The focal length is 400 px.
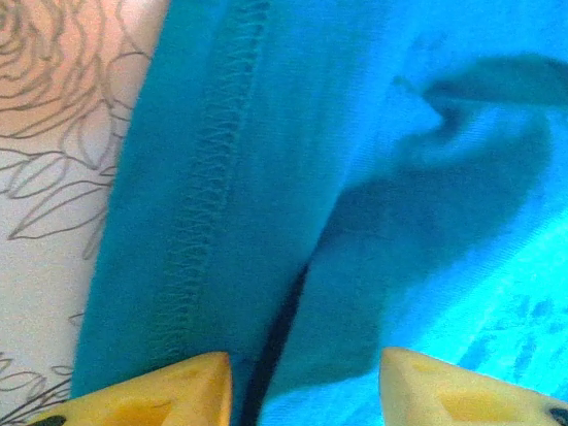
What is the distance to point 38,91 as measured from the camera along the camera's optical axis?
7.0 cm

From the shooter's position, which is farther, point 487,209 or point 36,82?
point 487,209

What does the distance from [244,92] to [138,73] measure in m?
0.020

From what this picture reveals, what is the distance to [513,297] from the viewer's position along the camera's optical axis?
17.7 centimetres

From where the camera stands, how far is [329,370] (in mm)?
102

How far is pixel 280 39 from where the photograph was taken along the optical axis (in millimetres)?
81

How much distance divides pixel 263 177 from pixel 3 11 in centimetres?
5.1

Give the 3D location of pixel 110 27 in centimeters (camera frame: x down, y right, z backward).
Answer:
(-3.3, -3.1, -7.4)

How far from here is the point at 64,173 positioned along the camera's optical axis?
7.4 cm

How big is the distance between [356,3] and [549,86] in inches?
3.39

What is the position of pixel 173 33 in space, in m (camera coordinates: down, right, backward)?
(-0.034, -0.021, -0.078)

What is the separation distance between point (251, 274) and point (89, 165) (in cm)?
3.9

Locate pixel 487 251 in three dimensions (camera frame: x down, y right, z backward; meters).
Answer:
(0.011, 0.056, -0.109)

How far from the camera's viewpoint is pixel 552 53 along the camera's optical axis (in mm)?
131

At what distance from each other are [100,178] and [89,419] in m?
0.042

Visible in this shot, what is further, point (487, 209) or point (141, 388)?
point (487, 209)

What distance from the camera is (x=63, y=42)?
70 millimetres

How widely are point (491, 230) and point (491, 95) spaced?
40 millimetres

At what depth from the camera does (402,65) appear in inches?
3.97

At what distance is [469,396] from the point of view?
6.9cm
